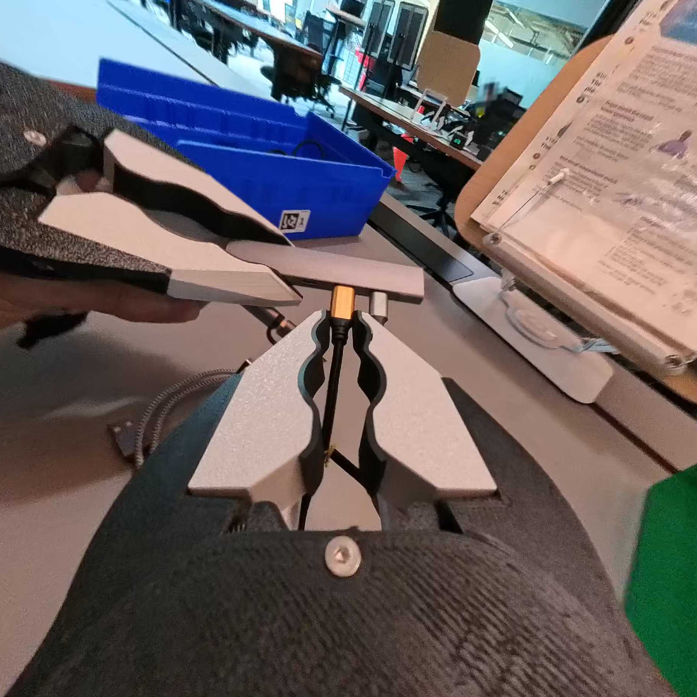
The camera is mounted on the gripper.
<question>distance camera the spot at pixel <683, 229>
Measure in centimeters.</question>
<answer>The camera sees the spot at pixel <683, 229> at a depth of 28.2 cm.</answer>
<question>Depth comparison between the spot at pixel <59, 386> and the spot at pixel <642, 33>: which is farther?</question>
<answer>In this photo, of the spot at pixel <59, 386> and the spot at pixel <642, 33>, the more distant one is the spot at pixel <642, 33>.</answer>
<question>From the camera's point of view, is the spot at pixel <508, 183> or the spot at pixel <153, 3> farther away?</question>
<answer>Of the spot at pixel <153, 3> and the spot at pixel <508, 183>, the more remote from the camera is the spot at pixel <153, 3>.</answer>
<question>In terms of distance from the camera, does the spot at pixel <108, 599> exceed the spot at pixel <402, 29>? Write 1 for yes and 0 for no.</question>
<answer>0</answer>
